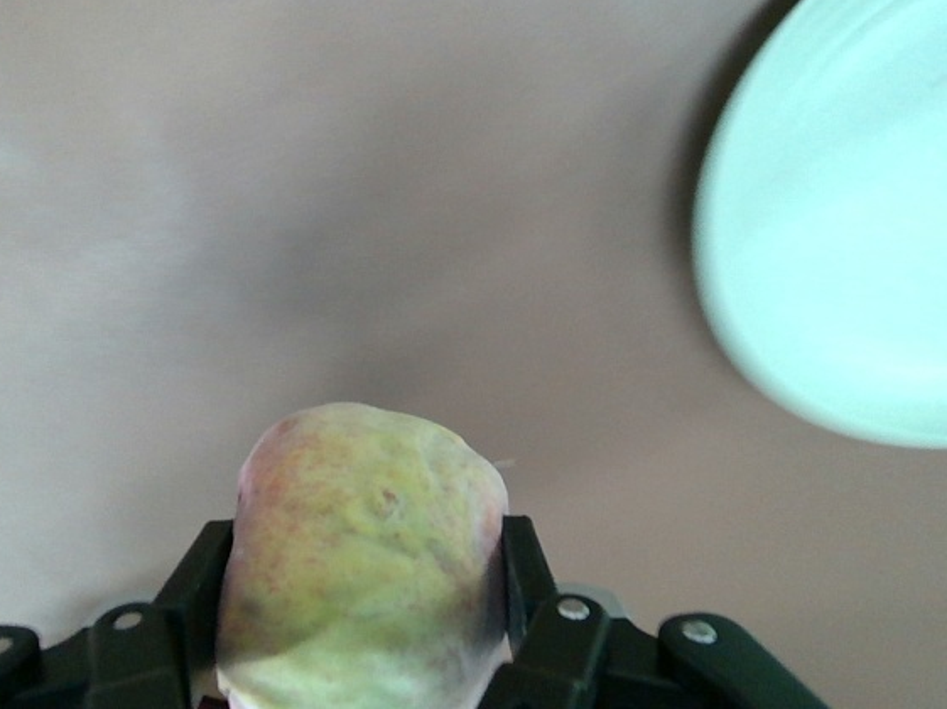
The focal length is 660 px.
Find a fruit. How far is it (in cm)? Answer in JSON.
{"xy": [363, 581], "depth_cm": 12.0}
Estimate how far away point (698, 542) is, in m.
0.356
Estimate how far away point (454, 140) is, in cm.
28.1
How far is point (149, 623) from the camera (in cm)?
11.0
